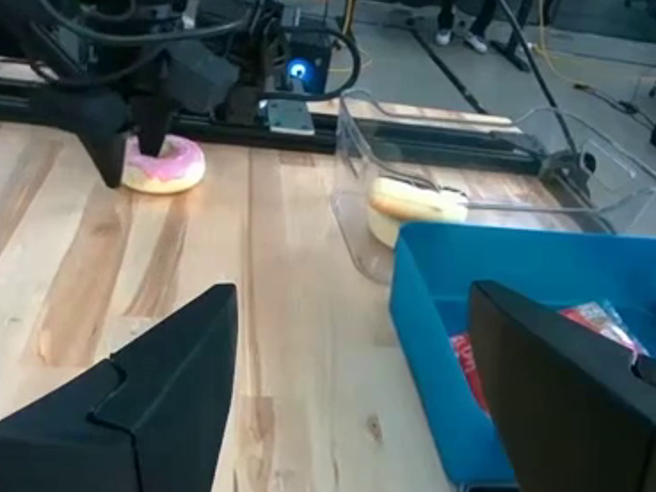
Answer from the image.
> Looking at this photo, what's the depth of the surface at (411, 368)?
39.4 cm.
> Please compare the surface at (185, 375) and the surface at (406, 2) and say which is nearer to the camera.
The surface at (185, 375).
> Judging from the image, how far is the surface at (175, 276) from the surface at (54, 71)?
28.6 cm.
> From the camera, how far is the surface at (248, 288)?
43.8 cm.
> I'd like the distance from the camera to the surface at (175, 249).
46.1 cm.
